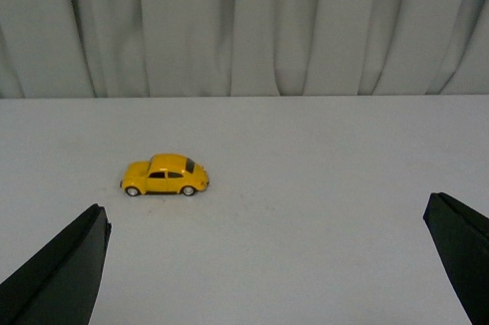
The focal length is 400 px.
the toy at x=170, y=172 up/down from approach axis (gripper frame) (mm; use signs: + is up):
-216
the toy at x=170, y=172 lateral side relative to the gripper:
left
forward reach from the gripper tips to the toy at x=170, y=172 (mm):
291
